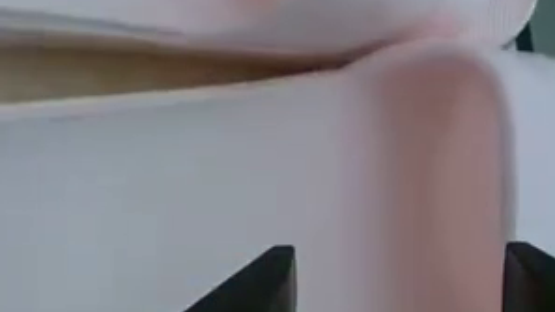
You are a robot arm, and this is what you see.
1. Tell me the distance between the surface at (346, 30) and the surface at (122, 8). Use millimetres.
50 millimetres
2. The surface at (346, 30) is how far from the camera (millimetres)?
141 millimetres
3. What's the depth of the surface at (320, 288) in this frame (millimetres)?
144 millimetres
